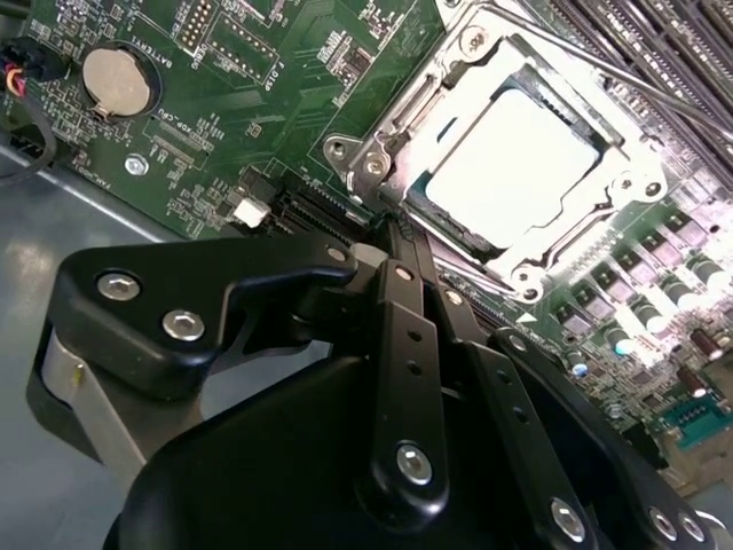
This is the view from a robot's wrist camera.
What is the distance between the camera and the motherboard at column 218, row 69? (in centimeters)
Estimated at 14.0 centimeters.
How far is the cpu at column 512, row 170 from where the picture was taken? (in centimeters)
Depth: 14.7 centimeters.
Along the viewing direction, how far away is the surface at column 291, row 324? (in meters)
0.111 meters.
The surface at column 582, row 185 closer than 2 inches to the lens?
No
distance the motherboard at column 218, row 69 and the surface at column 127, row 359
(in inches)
The distance is about 4.1 inches.
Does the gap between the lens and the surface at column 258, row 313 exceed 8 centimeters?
Yes
